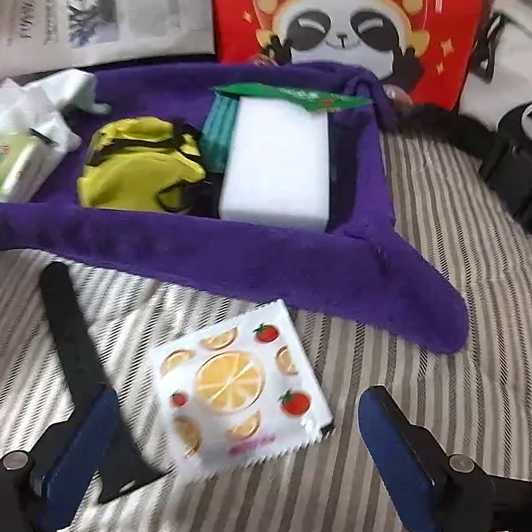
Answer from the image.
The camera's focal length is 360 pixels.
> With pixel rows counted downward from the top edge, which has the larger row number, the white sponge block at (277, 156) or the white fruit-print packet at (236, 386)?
the white fruit-print packet
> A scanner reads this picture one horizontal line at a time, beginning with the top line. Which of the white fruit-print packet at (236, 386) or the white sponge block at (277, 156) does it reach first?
the white sponge block
